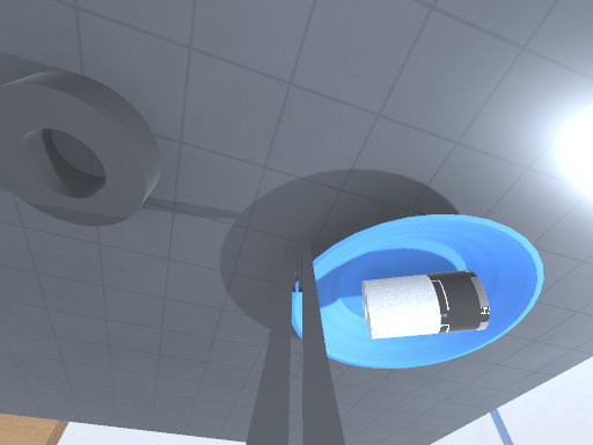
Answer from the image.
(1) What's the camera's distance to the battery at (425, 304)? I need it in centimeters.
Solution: 16.0
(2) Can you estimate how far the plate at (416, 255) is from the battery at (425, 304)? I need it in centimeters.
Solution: 2.9
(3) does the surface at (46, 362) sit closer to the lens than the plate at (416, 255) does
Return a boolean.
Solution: False
